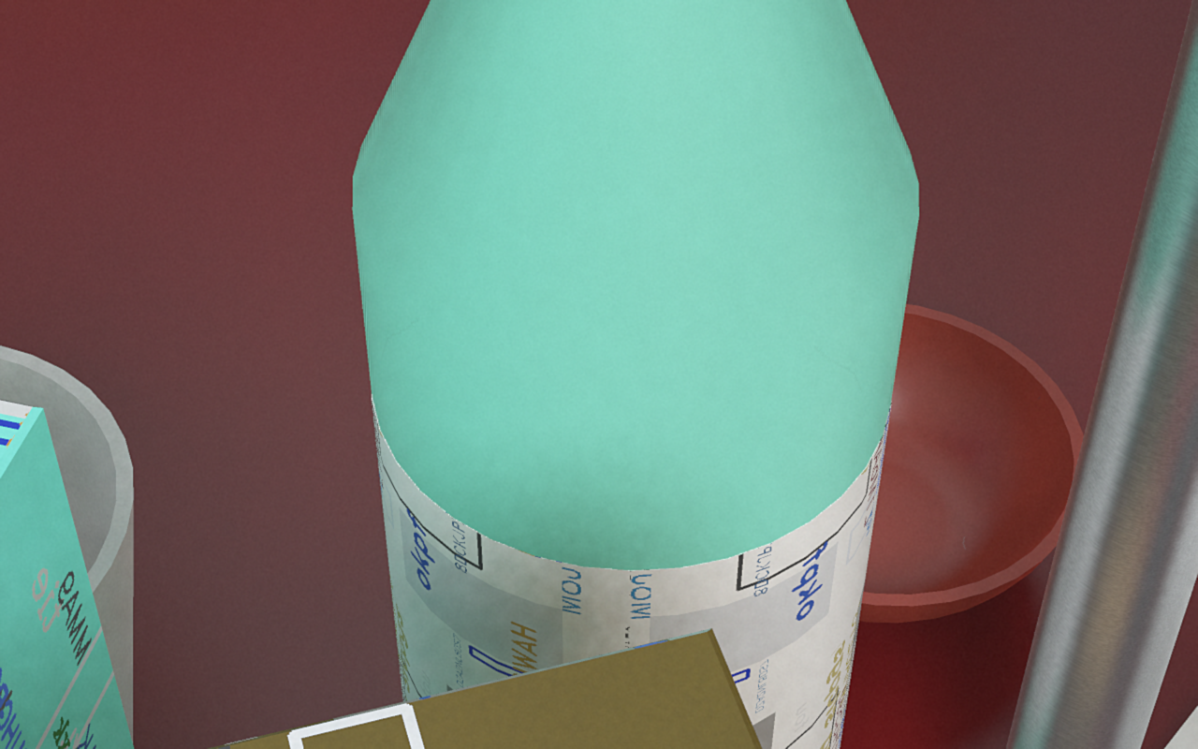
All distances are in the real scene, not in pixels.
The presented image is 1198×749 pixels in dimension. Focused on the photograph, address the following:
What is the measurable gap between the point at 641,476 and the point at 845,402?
0.097 feet

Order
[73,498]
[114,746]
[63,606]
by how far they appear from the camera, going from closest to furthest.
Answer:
[63,606] → [114,746] → [73,498]

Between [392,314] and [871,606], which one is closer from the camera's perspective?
[392,314]

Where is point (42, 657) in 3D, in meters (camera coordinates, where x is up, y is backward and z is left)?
(-0.034, -0.256, 0.067)

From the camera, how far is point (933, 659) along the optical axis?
461mm

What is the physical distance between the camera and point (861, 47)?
10.63 inches

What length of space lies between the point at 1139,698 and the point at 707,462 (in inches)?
4.05

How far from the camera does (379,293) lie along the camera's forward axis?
0.28 m

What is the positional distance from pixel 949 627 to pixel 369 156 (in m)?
0.23

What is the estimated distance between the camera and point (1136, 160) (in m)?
0.58

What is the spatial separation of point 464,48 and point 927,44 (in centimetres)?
37.8

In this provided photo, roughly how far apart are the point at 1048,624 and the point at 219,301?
26.9cm

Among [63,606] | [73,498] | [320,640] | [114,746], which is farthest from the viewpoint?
[320,640]

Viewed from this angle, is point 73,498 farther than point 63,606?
Yes

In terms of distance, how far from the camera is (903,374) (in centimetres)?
49.9

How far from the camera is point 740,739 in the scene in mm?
179

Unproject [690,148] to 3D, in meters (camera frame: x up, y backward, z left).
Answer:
(0.026, -0.249, -0.011)

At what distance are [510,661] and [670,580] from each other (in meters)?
0.03

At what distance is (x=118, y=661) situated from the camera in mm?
394

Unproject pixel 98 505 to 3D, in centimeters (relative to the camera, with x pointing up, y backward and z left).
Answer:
(-2.5, -40.6, 9.5)

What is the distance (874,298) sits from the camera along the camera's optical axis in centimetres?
27.1

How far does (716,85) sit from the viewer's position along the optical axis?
9.74 inches

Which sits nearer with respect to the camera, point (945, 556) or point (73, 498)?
point (73, 498)
